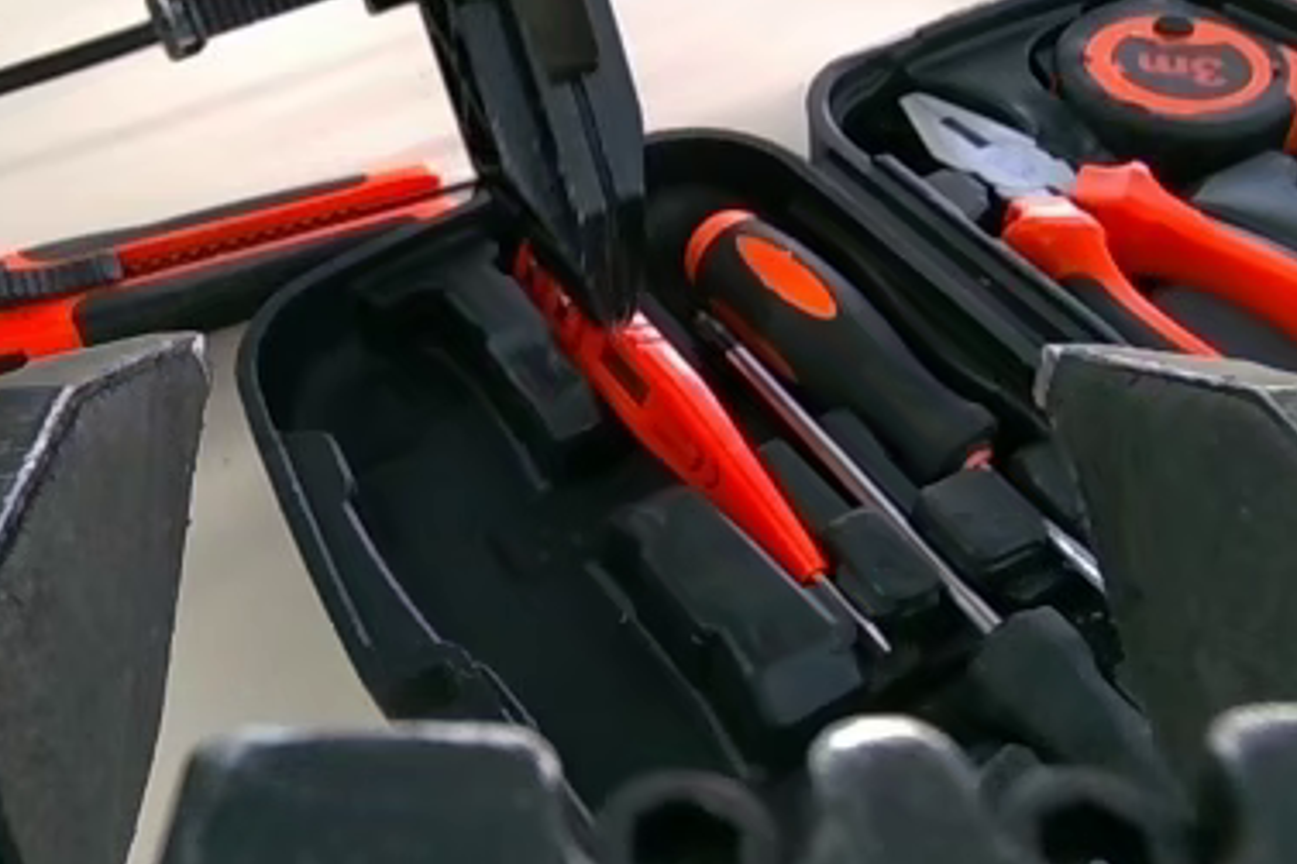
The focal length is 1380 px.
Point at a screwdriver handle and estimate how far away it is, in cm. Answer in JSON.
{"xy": [786, 304], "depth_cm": 27.2}
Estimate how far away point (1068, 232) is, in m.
0.276
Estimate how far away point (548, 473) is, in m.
0.263
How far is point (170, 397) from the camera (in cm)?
9.7
